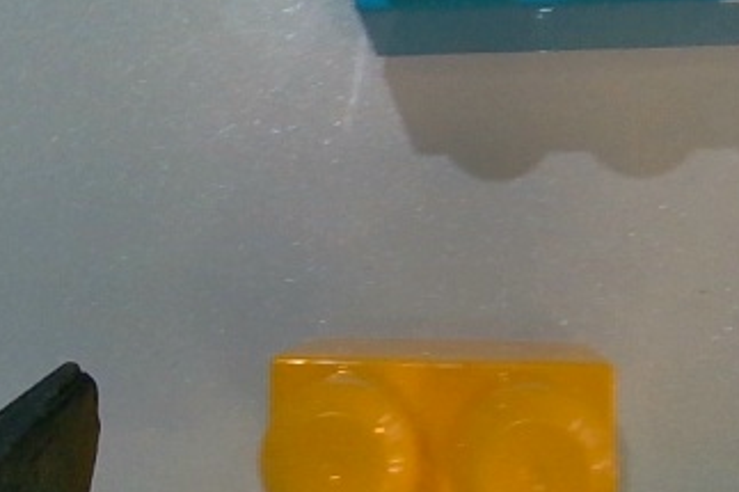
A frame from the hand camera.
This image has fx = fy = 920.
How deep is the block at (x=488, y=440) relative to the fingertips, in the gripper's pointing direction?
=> 28 millimetres
